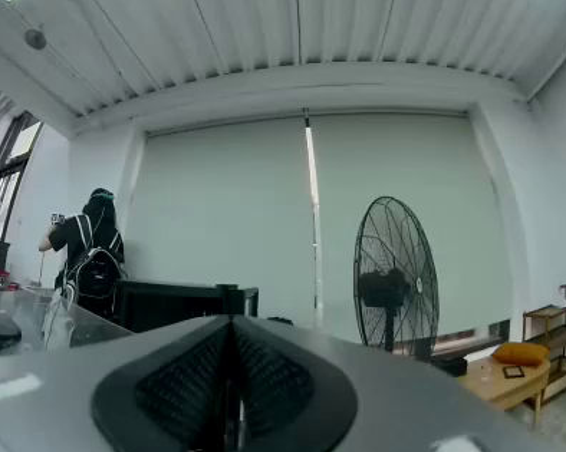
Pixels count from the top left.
The standing fan — depth?
Answer: 1.0 m
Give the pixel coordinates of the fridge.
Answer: No fridge in view, so I can't say.
What's the depth to the point at (122, 139)?
Answer: 1.8 m
